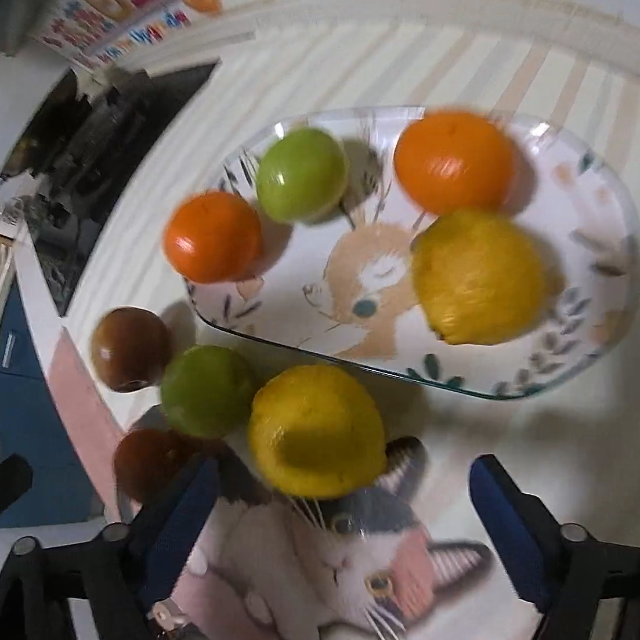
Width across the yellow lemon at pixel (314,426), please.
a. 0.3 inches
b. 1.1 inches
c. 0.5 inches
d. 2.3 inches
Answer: d
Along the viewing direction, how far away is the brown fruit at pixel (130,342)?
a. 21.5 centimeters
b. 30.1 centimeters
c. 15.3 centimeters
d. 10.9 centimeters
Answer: a
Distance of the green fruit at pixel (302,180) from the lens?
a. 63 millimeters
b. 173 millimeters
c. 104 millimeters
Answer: b
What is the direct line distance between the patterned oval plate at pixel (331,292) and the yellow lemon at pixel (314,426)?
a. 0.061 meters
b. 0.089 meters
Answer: b
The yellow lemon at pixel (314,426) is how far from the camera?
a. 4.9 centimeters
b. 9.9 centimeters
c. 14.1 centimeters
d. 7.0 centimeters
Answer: c
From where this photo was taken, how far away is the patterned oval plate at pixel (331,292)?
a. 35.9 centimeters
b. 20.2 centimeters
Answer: b
